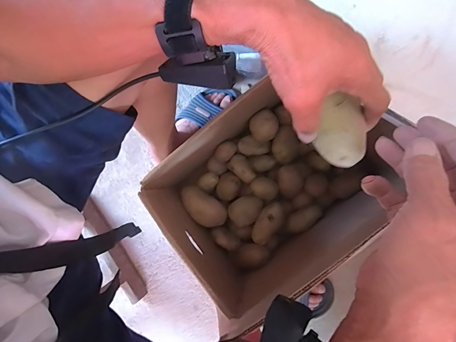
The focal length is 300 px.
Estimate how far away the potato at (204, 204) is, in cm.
64.9
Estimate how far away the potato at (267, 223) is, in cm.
63.8
